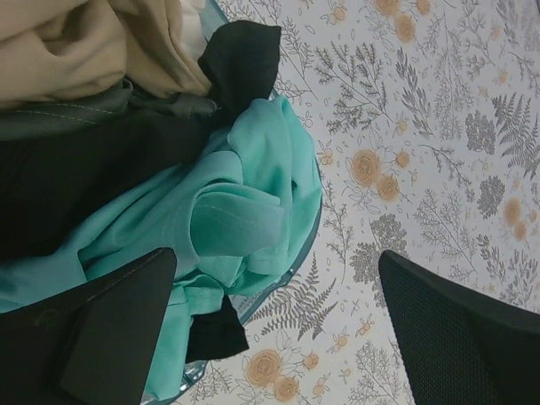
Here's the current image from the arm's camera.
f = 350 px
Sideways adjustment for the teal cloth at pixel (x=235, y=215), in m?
0.018 m to the left
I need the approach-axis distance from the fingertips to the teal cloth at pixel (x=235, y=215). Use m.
0.023 m
